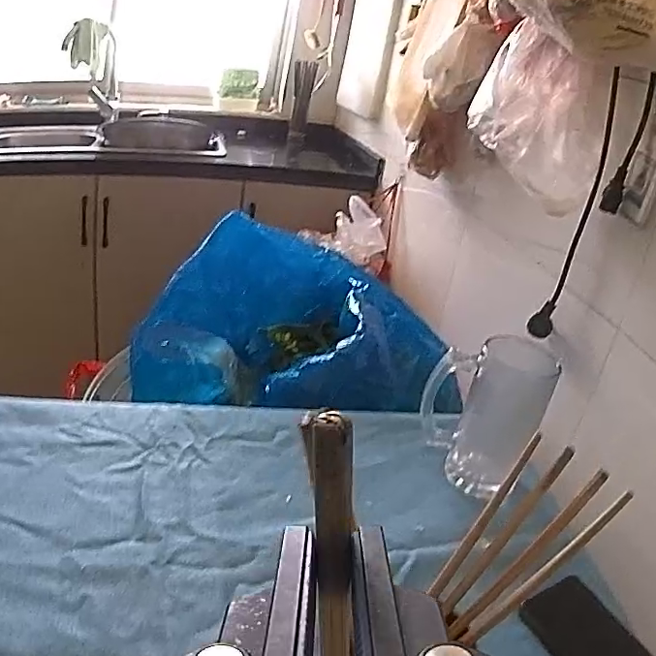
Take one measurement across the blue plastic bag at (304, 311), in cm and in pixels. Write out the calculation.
Physical span ≈ 38.5 cm
Opposite edges: (154, 305), (417, 316)
Span in pixels = √((417 − 154)² + (316 − 305)²) = 263 px
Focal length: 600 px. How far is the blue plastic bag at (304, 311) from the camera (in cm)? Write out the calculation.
Depth = focal length × physical span ÷ span in pixels = 600 × 38.5 ÷ 263 = 87.8 cm
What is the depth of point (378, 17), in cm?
137.5
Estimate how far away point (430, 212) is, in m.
1.176
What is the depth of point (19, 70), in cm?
161.5
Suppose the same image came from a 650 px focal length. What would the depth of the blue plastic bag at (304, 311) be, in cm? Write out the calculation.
Depth = focal length × physical span ÷ span in pixels = 650 × 38.5 ÷ 263 = 95.2 cm
